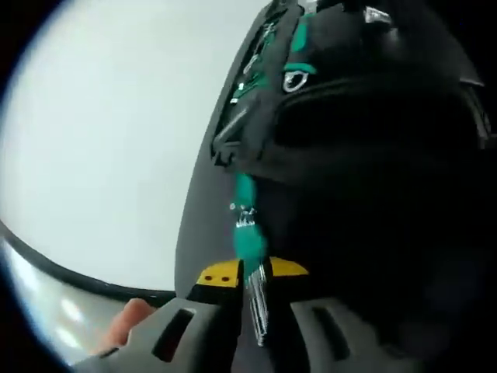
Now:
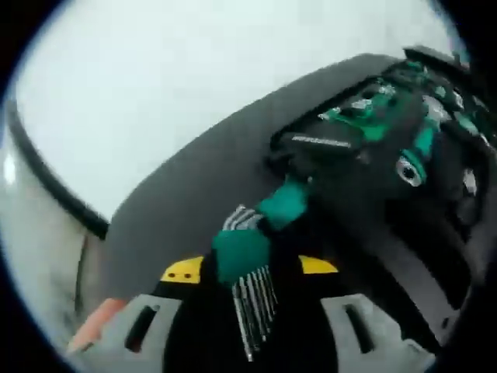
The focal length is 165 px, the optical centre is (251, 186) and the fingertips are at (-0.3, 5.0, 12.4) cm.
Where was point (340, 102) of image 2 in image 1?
[241, 76]
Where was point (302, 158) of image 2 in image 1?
[225, 148]
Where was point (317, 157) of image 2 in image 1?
[231, 139]
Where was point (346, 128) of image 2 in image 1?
[248, 94]
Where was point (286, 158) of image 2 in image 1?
[219, 157]
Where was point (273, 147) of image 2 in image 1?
[212, 155]
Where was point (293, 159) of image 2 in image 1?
[222, 154]
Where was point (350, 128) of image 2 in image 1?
[251, 91]
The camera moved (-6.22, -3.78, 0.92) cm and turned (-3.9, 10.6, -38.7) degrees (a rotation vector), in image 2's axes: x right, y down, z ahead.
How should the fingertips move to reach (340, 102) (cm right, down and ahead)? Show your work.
In image 1: (241, 76)
Lens distortion: too large to triangulate
Depth ≈ 17.2 cm
Right of the camera ≈ 11.6 cm
Down from the camera ≈ -11.0 cm
Offset = (right, down, depth) − fingertips = (11.6, -11.0, 17.2) − (-0.3, 5.0, 12.4) = (11.9, -16.0, 4.8) cm
Would the fingertips close on that exact spot? no
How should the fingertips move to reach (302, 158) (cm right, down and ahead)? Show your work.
In image 1: (225, 148)
Lens distortion: small
With the camera's turn undone = (225, 148) rotated by (3.9, -10.6, 38.7) degrees = (229, 117)
Disparity in x = 229 − 302 = -73 px
Pixels from centre = 229 − 251 = -22 px
Depth = (focal length × move right − pixels from centre × move ahead) / disparity = (165 × (-6.22) − (-22) × 0.92) / (-73) = (-1026.3 − (-20.24)) / (-73) = -1006.06 / (-73) = 13.8 cm
Right of the camera ≈ 4.5 cm
Down from the camera ≈ -2.5 cm
Offset = (right, down, depth) − fingertips = (4.5, -2.5, 13.8) − (-0.3, 5.0, 12.4) = (4.8, -7.5, 1.4) cm
Would the fingertips close on that exact spot? no
